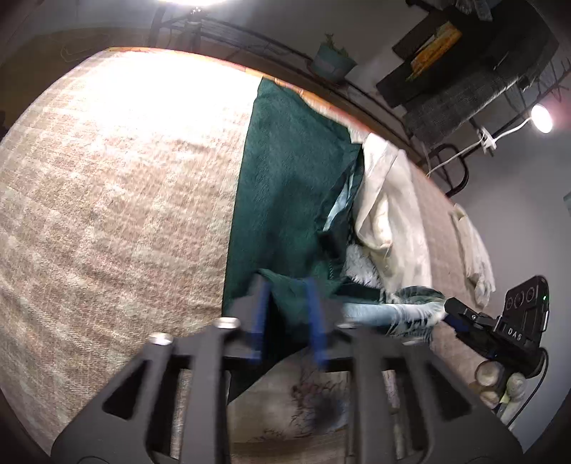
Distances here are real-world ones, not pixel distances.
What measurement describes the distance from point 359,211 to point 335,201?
0.033 m

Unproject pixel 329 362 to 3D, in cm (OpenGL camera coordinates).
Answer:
(1.5, -4.5, -6.4)

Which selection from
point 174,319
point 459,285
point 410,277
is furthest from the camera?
point 459,285

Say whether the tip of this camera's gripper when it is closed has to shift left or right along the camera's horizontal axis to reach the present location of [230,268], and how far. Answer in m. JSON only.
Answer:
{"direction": "left", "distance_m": 0.039}

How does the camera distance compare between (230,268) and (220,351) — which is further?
(230,268)

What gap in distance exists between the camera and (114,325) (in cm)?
10.2

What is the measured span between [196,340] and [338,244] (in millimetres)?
146

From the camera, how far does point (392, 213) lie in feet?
0.906

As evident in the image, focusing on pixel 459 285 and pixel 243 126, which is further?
pixel 459 285

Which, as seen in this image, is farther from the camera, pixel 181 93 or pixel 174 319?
pixel 181 93

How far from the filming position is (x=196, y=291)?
5.50 inches

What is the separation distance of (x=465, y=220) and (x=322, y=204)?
461 mm

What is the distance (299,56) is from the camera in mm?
672

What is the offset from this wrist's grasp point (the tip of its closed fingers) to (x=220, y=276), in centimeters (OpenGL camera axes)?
(-4.7, -0.1, -2.2)

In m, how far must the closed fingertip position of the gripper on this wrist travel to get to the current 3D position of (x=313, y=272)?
0.053

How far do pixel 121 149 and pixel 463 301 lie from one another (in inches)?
22.83

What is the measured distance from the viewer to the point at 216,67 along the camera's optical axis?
261 millimetres

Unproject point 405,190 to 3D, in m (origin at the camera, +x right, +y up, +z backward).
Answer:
(0.194, 0.061, -0.321)

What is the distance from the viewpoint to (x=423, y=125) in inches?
21.89

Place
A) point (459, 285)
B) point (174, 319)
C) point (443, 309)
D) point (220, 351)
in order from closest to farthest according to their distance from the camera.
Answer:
point (220, 351)
point (174, 319)
point (443, 309)
point (459, 285)

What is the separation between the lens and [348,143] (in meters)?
0.297

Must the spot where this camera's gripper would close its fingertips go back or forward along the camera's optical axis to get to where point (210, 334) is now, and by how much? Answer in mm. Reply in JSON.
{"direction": "back", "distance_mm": 61}

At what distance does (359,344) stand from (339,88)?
826 millimetres

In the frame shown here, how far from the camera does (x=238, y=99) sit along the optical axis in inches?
9.65

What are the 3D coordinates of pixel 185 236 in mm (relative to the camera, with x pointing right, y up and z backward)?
(-75, -6, -152)

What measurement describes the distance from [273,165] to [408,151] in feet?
2.796

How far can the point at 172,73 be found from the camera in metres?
0.219
